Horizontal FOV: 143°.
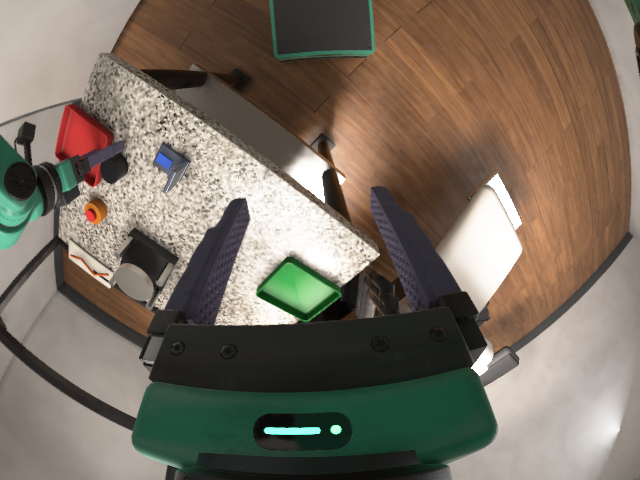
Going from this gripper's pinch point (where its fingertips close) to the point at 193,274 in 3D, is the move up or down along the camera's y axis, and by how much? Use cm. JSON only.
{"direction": "down", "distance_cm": 3.9}

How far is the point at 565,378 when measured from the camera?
5.814 ft

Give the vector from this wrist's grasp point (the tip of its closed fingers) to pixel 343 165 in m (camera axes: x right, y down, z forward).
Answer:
(0.132, -0.370, 1.151)

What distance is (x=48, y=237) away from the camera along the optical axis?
4.027 feet

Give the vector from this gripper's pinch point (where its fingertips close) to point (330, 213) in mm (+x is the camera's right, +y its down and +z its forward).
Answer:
(26, -22, 280)

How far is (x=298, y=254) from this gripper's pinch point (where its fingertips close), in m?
0.324

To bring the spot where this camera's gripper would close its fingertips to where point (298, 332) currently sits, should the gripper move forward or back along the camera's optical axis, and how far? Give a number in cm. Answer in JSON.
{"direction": "back", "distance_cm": 10.5}

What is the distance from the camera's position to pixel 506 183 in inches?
54.26

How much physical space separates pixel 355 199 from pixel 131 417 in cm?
137.9

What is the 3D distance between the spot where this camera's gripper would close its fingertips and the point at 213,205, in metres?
0.312

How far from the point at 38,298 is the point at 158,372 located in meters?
2.893

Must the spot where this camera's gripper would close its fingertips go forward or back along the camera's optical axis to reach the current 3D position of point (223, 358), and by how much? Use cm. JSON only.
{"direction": "back", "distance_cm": 11.1}

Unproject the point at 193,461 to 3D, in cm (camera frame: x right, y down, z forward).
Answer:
(-2.5, 4.4, 3.3)

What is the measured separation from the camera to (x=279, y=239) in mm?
464

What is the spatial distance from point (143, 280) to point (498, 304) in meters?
2.774

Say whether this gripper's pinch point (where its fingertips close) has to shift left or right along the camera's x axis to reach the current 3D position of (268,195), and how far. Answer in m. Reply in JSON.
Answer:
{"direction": "left", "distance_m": 0.078}

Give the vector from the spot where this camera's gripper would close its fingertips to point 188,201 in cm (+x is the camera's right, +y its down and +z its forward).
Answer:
(-22.6, -4.4, 24.5)

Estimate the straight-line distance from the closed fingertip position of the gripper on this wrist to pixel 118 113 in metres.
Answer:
0.415

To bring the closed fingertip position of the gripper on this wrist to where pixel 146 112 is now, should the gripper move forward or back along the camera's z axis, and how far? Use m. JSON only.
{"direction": "forward", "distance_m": 0.150}

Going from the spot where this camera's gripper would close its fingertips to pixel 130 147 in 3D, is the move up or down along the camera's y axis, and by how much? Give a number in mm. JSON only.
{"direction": "up", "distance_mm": 138}
